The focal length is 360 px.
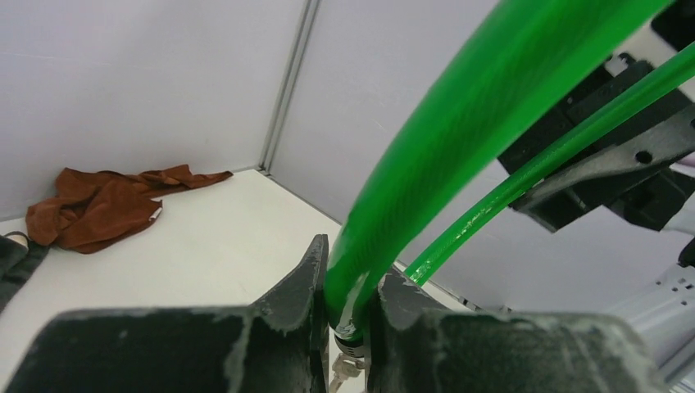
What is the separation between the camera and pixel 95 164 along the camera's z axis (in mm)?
623

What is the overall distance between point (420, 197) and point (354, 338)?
5.8 cm

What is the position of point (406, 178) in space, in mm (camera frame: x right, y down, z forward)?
(10, -4, 70)

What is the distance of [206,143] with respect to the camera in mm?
810

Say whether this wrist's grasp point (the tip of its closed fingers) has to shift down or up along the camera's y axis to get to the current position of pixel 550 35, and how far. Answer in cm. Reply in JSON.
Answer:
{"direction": "up", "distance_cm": 4.3}

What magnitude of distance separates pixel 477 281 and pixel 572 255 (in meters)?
0.205

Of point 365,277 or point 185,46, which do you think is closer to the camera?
point 365,277

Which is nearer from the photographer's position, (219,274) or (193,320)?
(193,320)

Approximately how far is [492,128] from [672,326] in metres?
0.541

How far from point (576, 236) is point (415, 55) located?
507mm

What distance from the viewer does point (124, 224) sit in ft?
1.880

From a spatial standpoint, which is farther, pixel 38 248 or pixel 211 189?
pixel 211 189

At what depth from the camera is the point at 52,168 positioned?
568 mm

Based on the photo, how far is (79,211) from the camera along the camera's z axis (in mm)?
536

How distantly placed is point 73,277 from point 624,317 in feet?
2.394

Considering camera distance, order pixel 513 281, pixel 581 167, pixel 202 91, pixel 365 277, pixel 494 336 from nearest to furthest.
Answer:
pixel 494 336
pixel 365 277
pixel 581 167
pixel 202 91
pixel 513 281

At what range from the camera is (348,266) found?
0.283 ft

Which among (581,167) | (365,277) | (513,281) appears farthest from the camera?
(513,281)

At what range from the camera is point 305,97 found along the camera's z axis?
92.8 cm

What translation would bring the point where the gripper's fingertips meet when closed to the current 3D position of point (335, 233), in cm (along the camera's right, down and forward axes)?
(-3.9, 6.5, 67.3)

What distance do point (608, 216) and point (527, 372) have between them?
803mm

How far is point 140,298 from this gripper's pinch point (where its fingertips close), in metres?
0.464

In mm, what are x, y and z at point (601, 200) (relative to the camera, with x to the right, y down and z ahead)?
(146, 1, 207)

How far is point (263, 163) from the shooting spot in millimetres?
1023

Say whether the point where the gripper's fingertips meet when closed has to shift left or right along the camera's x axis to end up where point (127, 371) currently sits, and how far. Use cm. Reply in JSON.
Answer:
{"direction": "left", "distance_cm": 1.8}

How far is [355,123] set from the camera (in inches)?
34.65

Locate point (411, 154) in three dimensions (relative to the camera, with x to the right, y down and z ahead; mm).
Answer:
(11, -8, 68)
